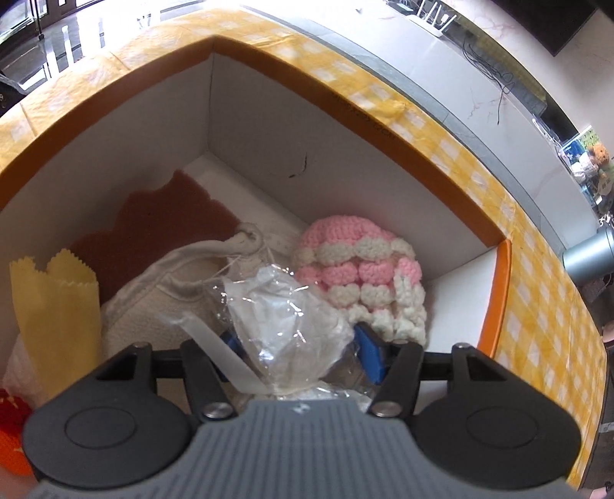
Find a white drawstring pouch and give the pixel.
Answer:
(162, 303)

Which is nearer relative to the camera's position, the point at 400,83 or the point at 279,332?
the point at 279,332

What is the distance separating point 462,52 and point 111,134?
5.292 feet

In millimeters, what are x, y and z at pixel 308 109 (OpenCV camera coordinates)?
(3, -80, 138)

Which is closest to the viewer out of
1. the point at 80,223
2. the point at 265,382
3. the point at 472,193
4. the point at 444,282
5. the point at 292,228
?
the point at 265,382

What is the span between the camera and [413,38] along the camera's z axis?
104.3cm

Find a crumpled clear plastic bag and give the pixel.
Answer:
[288,315]

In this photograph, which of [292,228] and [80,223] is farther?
[292,228]

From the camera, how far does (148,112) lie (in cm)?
12.4

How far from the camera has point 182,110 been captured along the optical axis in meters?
0.148

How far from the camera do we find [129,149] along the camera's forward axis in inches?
5.21

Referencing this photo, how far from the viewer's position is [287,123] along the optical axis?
0.152 meters

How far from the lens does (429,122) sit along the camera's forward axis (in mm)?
360

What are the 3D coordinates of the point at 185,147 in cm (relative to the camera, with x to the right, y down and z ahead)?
(-8.4, -7.9, 18.1)

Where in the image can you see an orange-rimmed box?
[307,77]

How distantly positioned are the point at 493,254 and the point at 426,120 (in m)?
0.308

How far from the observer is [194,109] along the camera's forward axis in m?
0.158

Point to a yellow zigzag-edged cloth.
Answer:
(58, 299)

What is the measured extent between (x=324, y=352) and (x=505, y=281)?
9.8 centimetres

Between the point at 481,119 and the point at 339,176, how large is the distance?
58.55 inches

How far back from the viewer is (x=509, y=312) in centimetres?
27.1
